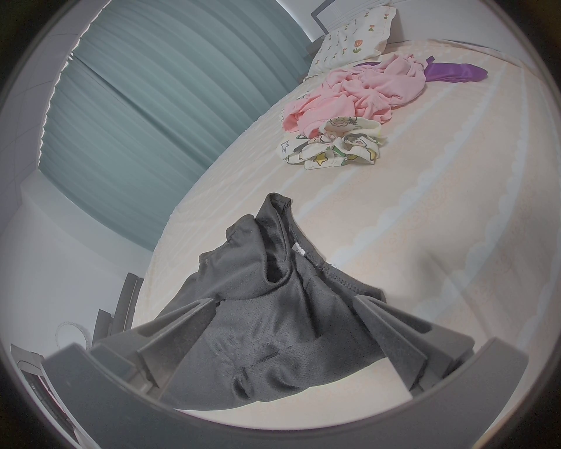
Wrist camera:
Relative to the camera, point (x=180, y=244) sits at a depth of 47.1 cm.
In camera coordinates, point (x=186, y=137) has a depth of 120.5 cm.
The camera is separated from point (x=157, y=199) by 153.9 cm.
The camera is separated from point (x=292, y=324) by 11.0 cm.
Going straight from point (x=186, y=137) to point (x=157, y=199) covers 87.4 cm.
